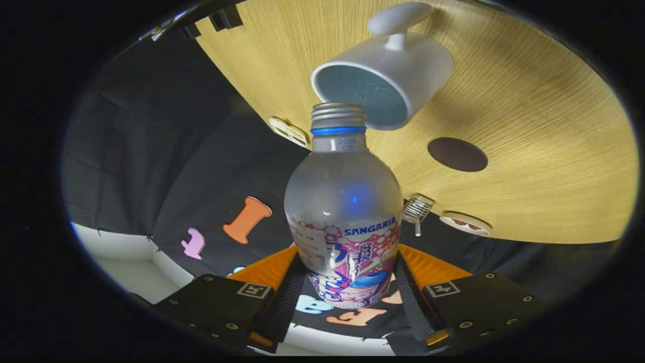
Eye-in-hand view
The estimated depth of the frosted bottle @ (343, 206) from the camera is 8 cm.
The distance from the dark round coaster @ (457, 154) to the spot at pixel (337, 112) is 19 cm.
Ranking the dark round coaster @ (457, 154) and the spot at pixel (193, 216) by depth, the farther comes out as the spot at pixel (193, 216).
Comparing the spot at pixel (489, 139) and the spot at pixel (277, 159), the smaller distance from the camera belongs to the spot at pixel (489, 139).
